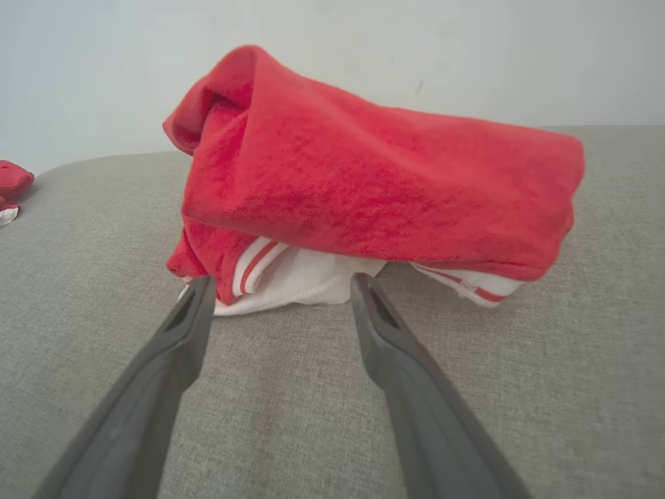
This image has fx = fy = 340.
Camera-to-point x=209, y=278 range? Answer in inches.
4.1 in

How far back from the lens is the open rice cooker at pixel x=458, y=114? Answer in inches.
I can't see the open rice cooker here.

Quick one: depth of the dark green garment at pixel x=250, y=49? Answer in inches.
I can't tell, because I don't see any dark green garment.

Would you say the garment at pixel x=379, y=180 or point x=298, y=256 is farther from the camera?
point x=298, y=256

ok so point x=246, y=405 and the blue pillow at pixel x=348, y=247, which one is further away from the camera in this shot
I'd need a view that shows the blue pillow, and this one doesn't.

Is it point x=476, y=143 or point x=461, y=72 that's farther from the camera?
point x=461, y=72

